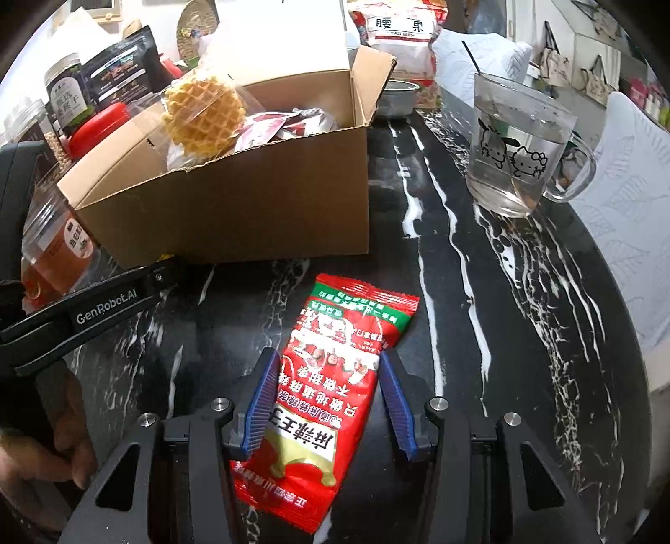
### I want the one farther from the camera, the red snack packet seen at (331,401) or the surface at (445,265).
the surface at (445,265)

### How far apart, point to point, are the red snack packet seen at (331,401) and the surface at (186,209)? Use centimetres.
13.0cm

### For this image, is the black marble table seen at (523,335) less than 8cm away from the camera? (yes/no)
no

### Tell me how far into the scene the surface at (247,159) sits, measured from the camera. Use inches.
4.2in

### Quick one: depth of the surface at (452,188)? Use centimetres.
20.7cm

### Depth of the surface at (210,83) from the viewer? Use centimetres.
16.3cm

